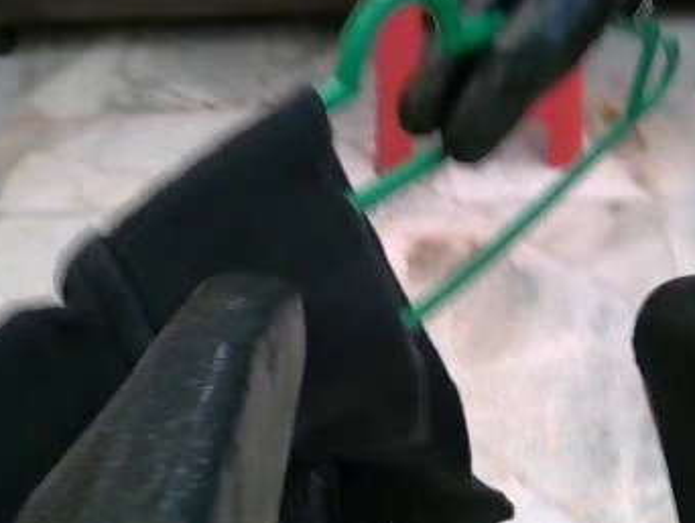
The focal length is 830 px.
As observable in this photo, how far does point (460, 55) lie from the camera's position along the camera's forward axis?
0.821 feet

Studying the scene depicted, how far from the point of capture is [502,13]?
10.13 inches

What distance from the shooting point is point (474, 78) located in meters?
0.25

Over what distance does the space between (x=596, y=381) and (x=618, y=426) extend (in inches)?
2.58

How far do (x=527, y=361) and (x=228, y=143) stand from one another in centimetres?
91.1

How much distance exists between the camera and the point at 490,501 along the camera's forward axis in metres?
0.36

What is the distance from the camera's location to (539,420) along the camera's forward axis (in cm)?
99.7

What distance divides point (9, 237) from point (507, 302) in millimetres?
762

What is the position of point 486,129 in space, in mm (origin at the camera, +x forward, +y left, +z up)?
(245, -42, 40)

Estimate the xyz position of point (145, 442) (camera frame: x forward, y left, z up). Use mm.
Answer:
(63, 15, -14)

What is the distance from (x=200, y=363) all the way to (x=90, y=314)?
4.04 inches

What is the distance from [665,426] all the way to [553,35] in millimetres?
176

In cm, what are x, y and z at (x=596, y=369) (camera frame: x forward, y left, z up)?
(103.1, -32.0, -13.9)

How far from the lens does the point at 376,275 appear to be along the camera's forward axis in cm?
20.9

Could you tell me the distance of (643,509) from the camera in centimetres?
91.3

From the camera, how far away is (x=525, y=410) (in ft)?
3.30

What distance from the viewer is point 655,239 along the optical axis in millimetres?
1155
